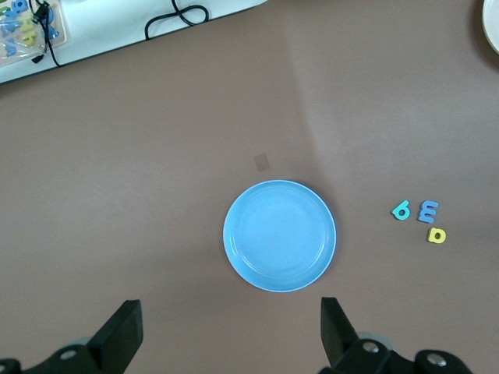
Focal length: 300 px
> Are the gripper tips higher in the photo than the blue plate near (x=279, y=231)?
No.
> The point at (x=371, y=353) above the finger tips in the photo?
No.
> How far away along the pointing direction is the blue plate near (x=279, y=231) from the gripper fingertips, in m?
0.381 meters.
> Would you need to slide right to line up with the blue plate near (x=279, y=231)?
Yes.
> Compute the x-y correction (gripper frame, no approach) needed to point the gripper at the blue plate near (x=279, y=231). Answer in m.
0.059 meters to the right, then 0.046 meters down.
